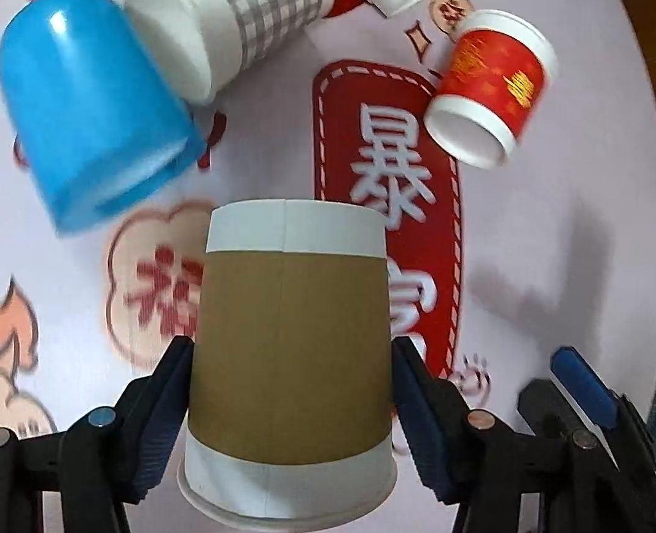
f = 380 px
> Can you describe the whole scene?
Black gripper fingers are closed around an upside-down paper cup with a wide brown band and white ends. Behind it, a shiny blue cup, a cup with a grey and white checked pattern and a small red cup with gold markings lie on their sides. The pale surface underneath is printed with cartoon-like designs and a red panel with large white Chinese characters.
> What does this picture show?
A gripper holds an upside-down white and brown paper cup above a pale printed surface with other cups lying on it.
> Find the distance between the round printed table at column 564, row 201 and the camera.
0.275 meters
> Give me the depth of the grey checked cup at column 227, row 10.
0.119 meters
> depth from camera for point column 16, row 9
0.131 meters
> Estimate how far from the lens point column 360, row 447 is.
0.092 meters
